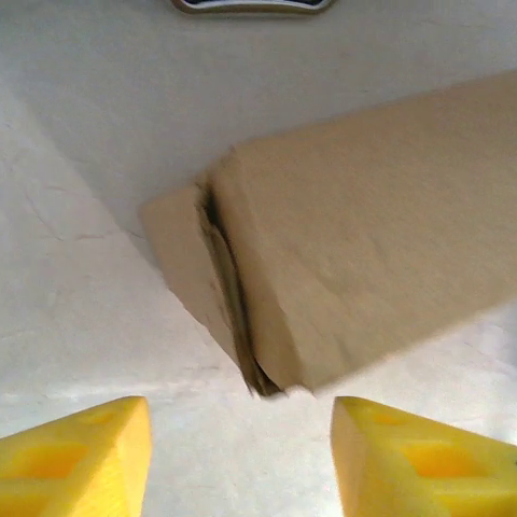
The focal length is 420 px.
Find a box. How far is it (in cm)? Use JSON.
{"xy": [341, 239], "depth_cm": 8.6}
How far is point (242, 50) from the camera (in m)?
0.239
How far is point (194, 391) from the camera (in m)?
0.265
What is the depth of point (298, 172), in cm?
8.7
